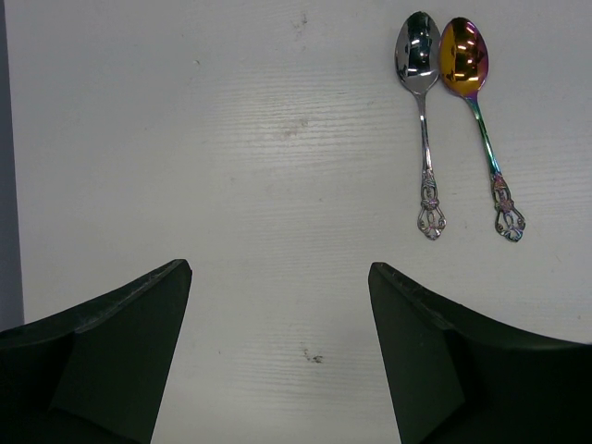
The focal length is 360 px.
Judge whether pixel <346, 246> lies more than 65 cm away from the camera.
Options: No | Yes
Answer: No
Judge whether pixel <344, 338> lies more than 10 cm away from the camera.
Options: Yes | No
Answer: Yes
Judge whether pixel <281, 364> lies more than 10 cm away from the camera.
Options: No | Yes
Answer: Yes
